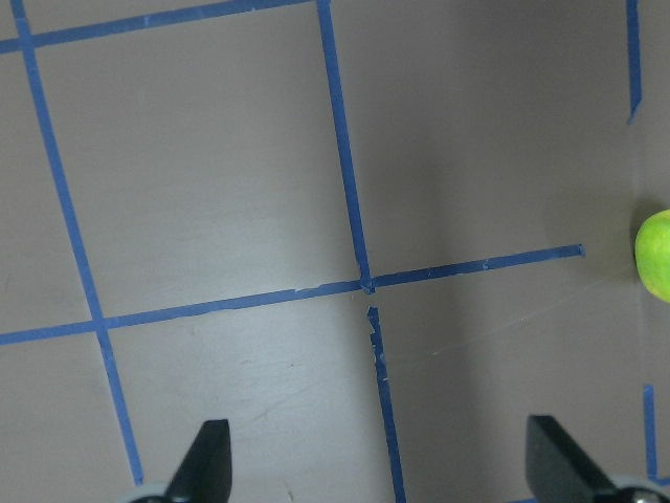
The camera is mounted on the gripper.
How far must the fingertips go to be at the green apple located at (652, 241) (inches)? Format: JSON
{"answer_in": 13.2}
